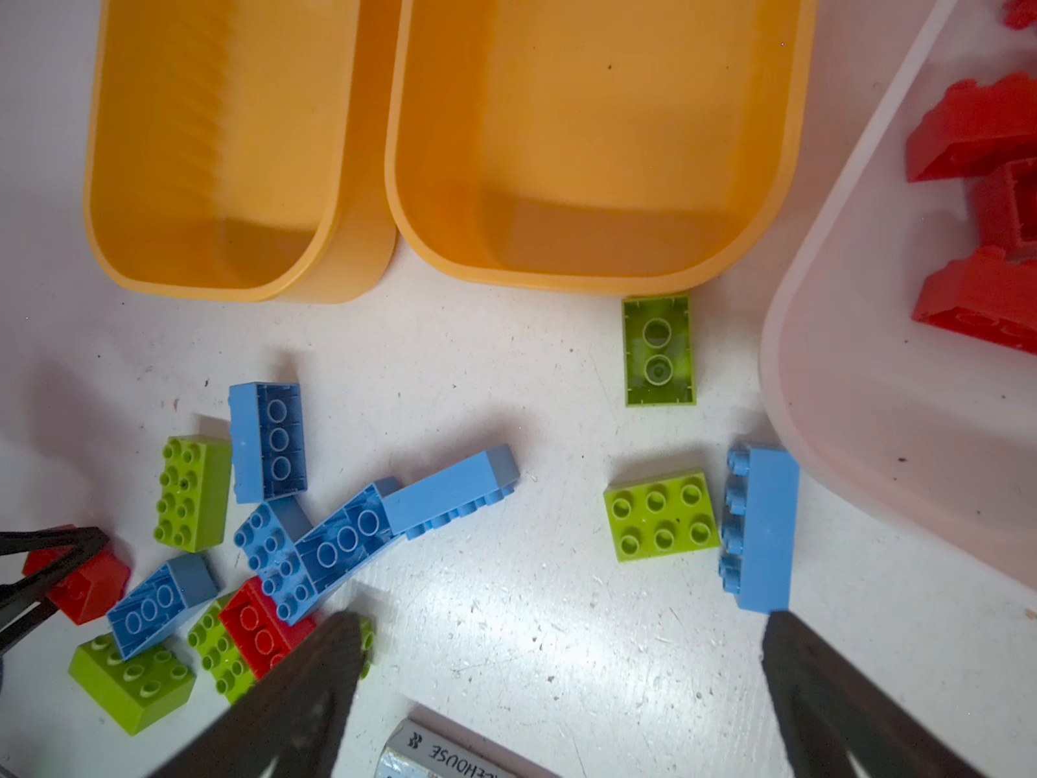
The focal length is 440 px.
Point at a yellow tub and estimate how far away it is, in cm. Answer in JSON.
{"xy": [595, 131], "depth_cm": 22.9}
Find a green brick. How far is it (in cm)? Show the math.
Pixel: (142, 687)
Endpoints: (95, 638), (169, 712)
Span in pixels = √((169 − 95)² + (712 − 638)²) = 105 px
True span ≈ 6.5 cm
Distance from the camera = focal length × true span / span in pixels = 440 × 6.5 / 105 = 27.2 cm
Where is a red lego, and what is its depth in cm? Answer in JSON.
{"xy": [1023, 117], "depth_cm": 16.1}
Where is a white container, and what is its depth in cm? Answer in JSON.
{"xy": [1036, 460], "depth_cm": 18.1}
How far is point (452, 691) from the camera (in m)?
0.246
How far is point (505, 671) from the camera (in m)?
0.239
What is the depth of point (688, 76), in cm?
21.8
